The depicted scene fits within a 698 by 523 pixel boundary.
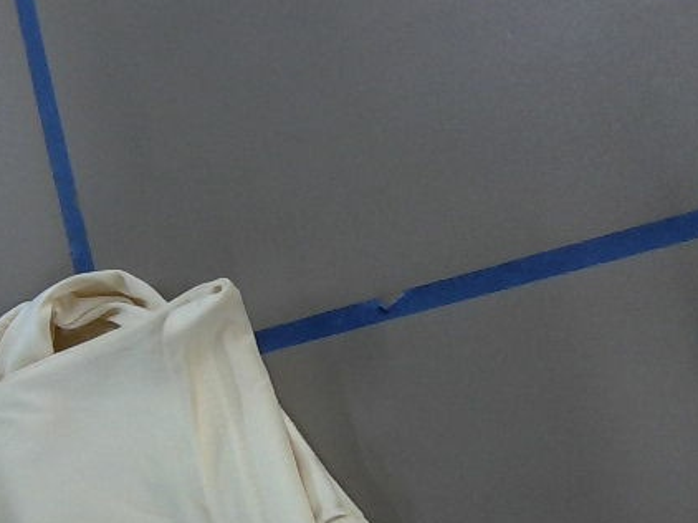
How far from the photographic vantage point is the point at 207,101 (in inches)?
12.99

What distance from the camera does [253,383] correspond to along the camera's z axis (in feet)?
0.969

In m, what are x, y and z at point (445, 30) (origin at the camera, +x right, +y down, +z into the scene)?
(0.038, -0.091, 0.305)

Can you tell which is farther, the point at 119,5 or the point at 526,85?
the point at 119,5

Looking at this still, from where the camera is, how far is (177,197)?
1.082 ft

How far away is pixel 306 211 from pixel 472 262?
70 millimetres

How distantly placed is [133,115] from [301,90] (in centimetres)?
7.9

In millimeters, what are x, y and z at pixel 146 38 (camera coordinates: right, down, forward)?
(-90, -98, 341)

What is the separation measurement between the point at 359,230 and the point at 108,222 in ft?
0.378

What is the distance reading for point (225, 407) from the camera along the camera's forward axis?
11.57 inches

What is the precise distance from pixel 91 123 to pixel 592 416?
0.807 ft

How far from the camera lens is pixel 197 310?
299mm

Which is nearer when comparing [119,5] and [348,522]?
[348,522]

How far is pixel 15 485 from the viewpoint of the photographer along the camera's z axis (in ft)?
1.021

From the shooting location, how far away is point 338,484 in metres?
0.300

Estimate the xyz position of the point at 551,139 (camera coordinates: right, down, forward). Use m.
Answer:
(0.076, -0.046, 0.292)

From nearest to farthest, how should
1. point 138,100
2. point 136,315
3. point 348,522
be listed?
point 348,522 → point 136,315 → point 138,100

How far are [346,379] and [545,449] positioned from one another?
0.080 metres

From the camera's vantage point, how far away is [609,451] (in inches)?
10.94

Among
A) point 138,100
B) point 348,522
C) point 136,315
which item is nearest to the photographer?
point 348,522

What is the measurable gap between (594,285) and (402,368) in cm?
7.8

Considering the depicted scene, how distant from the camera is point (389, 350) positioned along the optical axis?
299mm

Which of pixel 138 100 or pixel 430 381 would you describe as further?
pixel 138 100
